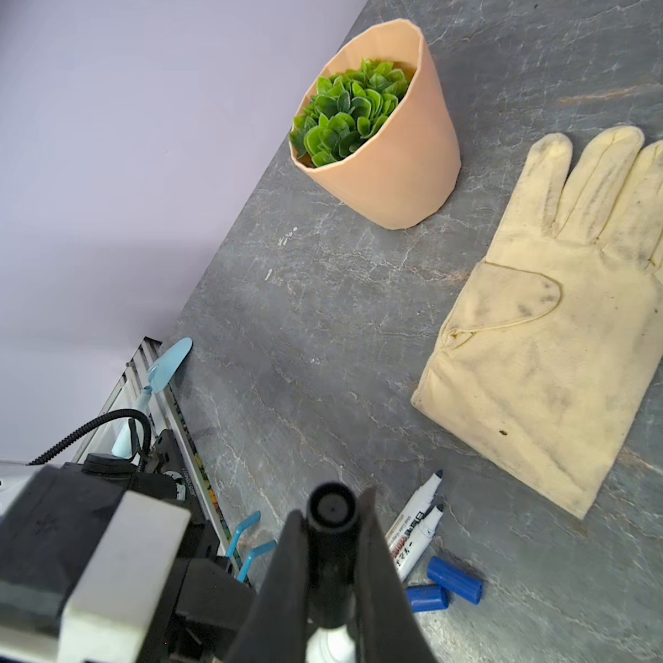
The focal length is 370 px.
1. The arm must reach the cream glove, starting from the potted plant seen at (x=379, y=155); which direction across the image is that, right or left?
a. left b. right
b. right
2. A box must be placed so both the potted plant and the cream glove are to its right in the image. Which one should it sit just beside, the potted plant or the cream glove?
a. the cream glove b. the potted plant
b. the potted plant
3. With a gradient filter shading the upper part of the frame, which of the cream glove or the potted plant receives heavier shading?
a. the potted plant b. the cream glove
a. the potted plant
